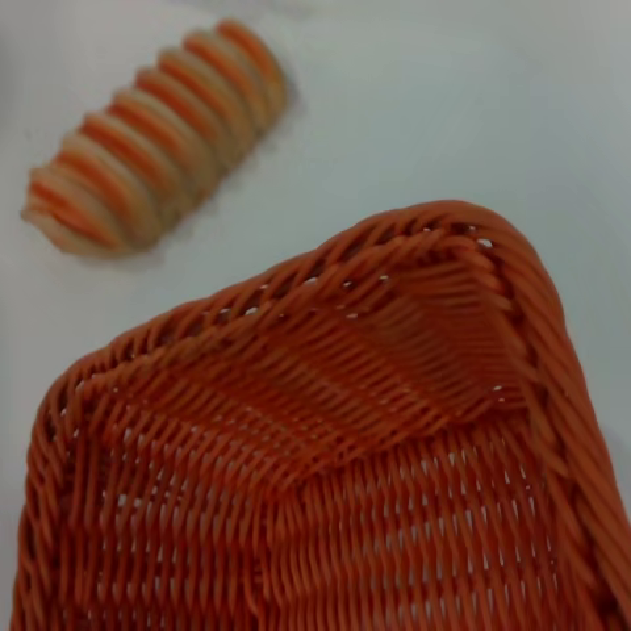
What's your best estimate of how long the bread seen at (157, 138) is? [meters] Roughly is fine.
0.14 meters

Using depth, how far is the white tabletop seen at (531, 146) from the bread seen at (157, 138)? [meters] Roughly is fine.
0.19 meters

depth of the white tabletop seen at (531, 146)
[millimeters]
420 millimeters

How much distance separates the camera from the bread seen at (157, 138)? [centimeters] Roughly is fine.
37 centimeters

